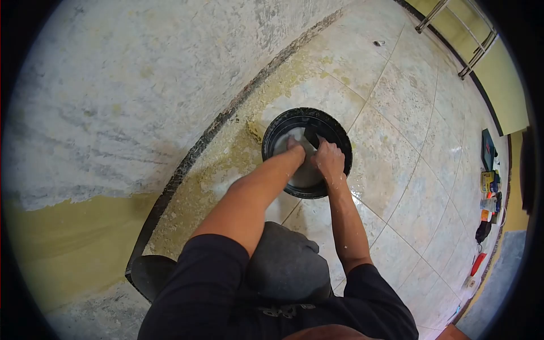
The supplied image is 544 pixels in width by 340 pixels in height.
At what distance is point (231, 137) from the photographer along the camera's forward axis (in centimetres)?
67.8

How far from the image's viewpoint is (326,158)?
1.314 feet

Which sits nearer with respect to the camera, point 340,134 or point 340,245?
point 340,245

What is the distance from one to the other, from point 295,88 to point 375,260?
0.846 meters

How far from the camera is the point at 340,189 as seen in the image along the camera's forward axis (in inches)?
14.81

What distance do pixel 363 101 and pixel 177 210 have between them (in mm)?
959

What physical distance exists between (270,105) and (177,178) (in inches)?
18.87

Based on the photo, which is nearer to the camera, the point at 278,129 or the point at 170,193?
the point at 278,129

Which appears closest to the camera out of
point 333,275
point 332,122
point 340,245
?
point 340,245

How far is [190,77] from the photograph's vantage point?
0.349m

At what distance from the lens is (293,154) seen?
0.404m

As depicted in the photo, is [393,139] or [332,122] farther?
[393,139]

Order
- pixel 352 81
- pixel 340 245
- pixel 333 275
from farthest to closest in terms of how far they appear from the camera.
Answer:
pixel 352 81 → pixel 333 275 → pixel 340 245

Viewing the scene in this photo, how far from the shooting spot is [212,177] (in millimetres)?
674

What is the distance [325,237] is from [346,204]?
12.70 inches

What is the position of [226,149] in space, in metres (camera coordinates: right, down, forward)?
(-0.167, -0.083, 0.674)

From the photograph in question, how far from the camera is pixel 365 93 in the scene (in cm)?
66.1

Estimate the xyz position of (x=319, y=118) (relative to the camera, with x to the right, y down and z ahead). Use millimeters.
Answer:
(144, -146, 461)

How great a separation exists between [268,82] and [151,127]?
524 millimetres

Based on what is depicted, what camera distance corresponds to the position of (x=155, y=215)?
623mm

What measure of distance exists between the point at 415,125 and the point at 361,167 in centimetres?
42.8

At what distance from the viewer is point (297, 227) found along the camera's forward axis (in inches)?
25.24

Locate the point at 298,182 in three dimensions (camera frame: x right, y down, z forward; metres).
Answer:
(0.092, 0.036, 0.535)
